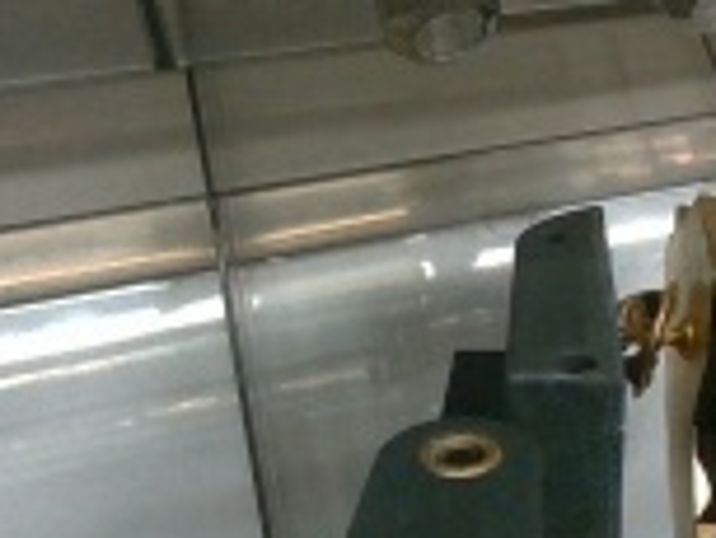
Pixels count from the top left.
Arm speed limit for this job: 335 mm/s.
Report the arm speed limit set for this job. 335 mm/s
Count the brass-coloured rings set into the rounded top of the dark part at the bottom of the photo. There is one brass-coloured ring there.
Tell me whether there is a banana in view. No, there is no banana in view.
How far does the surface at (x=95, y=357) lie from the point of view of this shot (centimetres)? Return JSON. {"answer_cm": 13.3}
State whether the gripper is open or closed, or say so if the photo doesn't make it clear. The photo doesn't show clearly whether the gripper is open or closed.
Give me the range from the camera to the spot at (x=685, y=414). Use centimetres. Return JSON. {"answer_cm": 9.2}
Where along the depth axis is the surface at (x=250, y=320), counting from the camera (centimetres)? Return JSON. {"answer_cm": 13.4}
